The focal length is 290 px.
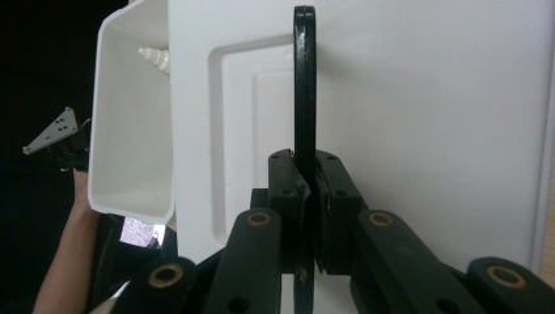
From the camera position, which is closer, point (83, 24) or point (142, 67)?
point (142, 67)

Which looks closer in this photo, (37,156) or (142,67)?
(142,67)

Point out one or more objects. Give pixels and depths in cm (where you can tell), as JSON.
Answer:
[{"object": "lid", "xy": [424, 118]}, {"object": "bin", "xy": [132, 131], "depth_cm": 39.5}, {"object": "thin handle", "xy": [304, 79]}]

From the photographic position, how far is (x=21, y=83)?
3.199ft

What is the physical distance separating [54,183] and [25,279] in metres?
0.39

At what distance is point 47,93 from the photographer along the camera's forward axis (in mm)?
1029

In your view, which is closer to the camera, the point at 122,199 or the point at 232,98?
the point at 232,98

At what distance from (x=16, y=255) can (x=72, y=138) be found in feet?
3.29

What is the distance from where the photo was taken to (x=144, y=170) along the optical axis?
405 mm

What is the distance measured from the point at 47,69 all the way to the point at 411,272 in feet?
4.35

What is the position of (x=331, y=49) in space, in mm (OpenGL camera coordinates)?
(27, 54, -141)

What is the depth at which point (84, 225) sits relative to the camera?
0.52 meters

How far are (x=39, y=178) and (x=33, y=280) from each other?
41.8cm

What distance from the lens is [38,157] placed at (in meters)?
1.05

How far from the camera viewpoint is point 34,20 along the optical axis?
3.159 feet

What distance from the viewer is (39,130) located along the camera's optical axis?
3.396ft

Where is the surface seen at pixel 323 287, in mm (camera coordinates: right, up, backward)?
(21, -60, -130)

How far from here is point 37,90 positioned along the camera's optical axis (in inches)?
39.71
